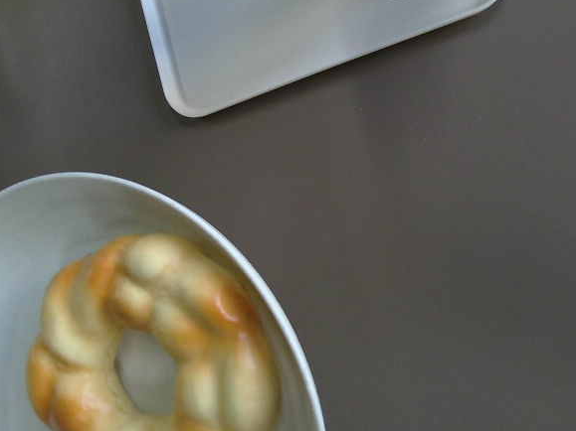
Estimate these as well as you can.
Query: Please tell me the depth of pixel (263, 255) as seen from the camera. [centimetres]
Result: 42.8 cm
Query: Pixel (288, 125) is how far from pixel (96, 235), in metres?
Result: 0.244 m
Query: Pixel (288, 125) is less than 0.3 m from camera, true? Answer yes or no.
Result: no
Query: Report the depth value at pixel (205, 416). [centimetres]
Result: 16.1 cm
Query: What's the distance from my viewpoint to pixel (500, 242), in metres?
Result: 0.357 m
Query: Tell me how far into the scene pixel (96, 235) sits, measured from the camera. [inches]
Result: 7.8 in
